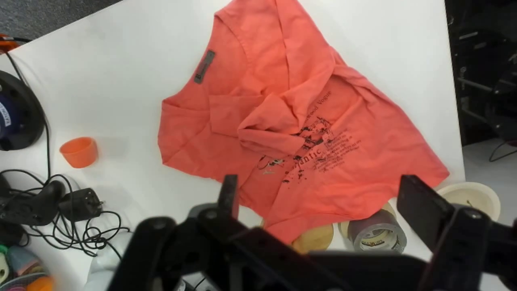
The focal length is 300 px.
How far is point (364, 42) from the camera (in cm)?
50.4
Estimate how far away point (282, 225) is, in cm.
62.0
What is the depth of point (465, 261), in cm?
8.3
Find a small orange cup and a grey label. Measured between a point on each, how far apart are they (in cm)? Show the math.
Small orange cup: pixel (78, 150), depth: about 57.2 cm
Grey label: pixel (211, 55), depth: about 51.7 cm
Difference across the image: about 31.3 cm
Depth difference = 57.2 - 51.7 = 5.5 cm
Straight-line distance = sqrt(difference across the image^2 + depth difference^2) = sqrt(31.3^2 + 5.5^2) = 31.8 cm
